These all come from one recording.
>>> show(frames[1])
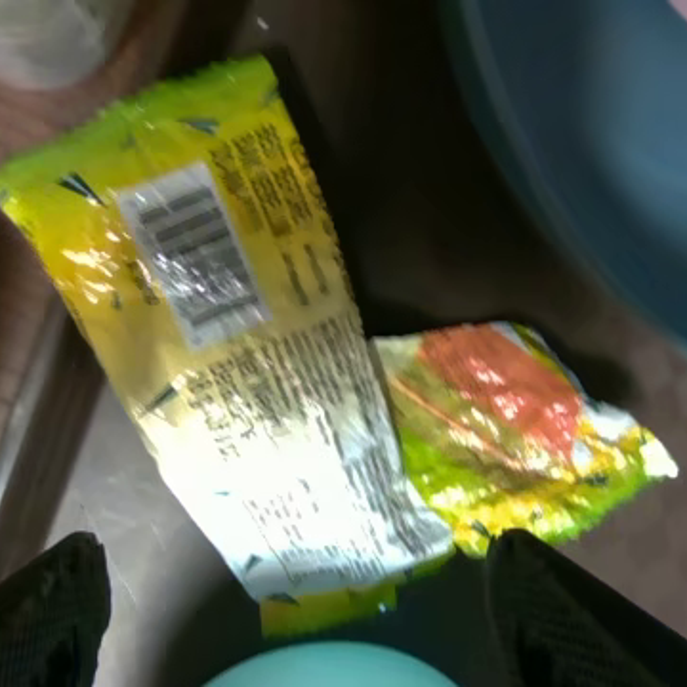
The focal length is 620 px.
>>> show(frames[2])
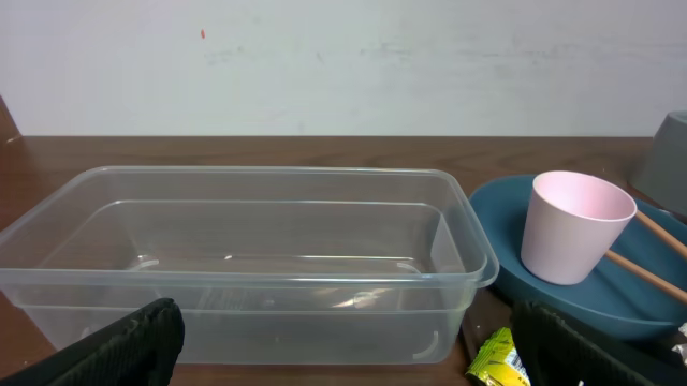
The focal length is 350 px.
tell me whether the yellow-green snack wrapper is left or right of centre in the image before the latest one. left
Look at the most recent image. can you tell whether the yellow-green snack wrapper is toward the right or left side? right
